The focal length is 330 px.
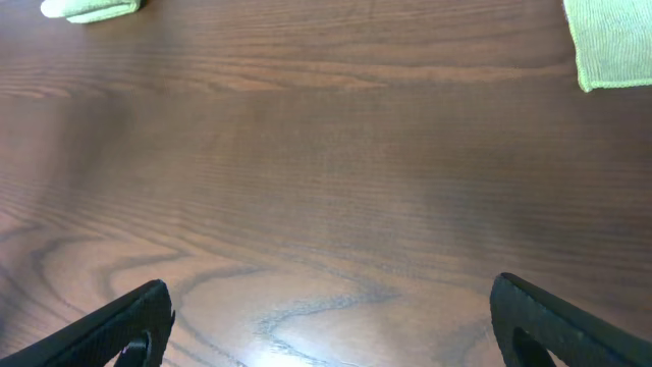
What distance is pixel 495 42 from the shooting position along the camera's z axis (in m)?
0.284

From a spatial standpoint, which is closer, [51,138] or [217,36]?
[217,36]

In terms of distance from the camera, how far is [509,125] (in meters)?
0.257

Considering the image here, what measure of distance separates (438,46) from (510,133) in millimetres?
105

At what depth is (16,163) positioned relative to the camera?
44.5 cm

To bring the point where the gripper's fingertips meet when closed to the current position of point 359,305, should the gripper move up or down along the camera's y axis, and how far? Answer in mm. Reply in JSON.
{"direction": "down", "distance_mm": 58}

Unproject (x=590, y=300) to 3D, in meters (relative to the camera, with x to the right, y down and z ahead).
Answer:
(0.168, 0.074, 0.205)

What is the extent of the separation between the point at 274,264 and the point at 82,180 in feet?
0.921

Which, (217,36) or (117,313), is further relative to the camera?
(217,36)

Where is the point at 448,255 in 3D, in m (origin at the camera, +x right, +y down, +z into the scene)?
(0.092, 0.053, 0.240)

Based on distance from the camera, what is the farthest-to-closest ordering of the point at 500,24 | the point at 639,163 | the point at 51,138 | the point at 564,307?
1. the point at 51,138
2. the point at 500,24
3. the point at 639,163
4. the point at 564,307

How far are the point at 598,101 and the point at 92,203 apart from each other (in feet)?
1.615

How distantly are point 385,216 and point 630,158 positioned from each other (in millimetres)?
171

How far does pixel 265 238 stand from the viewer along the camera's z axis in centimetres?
29.1

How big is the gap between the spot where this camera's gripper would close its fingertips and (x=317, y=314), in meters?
0.174

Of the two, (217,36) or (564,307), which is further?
(217,36)

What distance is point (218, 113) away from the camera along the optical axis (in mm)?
359

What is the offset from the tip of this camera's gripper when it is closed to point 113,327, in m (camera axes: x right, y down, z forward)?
(-0.046, -0.003, -0.023)

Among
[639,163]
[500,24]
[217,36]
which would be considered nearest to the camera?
[639,163]

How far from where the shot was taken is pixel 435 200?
25.6cm

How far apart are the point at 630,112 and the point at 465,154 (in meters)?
0.113

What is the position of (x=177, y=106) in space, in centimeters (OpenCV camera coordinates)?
(-16.9, -8.8, 38.3)

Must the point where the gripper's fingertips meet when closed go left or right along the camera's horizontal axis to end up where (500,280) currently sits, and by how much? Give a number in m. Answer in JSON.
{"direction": "right", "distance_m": 0.049}

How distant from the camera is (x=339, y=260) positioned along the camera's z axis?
26.4 cm

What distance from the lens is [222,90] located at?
0.369 metres

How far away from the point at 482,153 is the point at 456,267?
0.297 ft

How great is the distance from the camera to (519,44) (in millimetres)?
276
